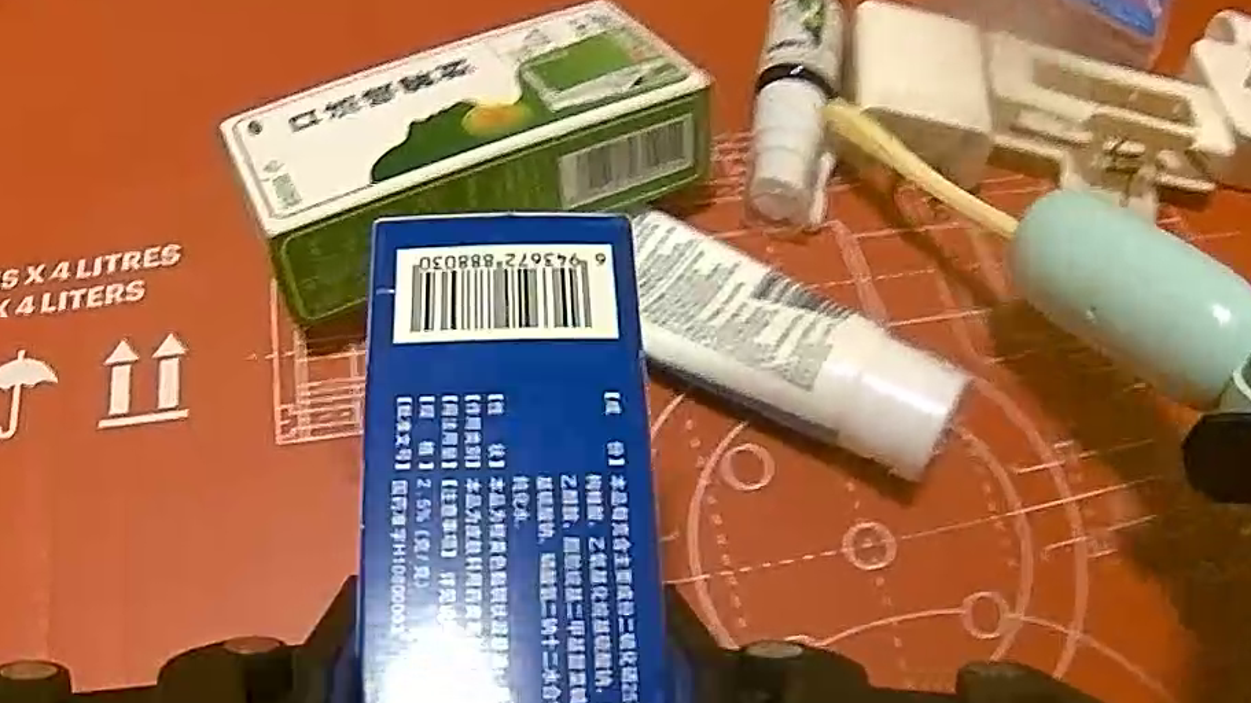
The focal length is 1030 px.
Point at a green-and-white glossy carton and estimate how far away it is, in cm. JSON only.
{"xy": [473, 147], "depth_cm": 23.4}
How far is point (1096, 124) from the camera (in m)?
0.258
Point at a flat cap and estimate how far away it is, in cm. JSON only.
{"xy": [898, 402], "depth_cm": 21.2}
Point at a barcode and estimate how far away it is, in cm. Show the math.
Location: (503, 293)
Endpoints: (394, 296), (614, 290)
Size in pixels = sqrt((614 - 394)^2 + (296 - 290)^2) = 220 px
True size ≈ 3.0 cm
Distance = focal length * true size / size in pixels = 1030 * 3.0 / 220 = 14.0 cm
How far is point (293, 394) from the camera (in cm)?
24.5
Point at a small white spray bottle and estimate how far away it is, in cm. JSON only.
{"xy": [794, 106], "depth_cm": 26.9}
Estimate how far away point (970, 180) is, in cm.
27.2
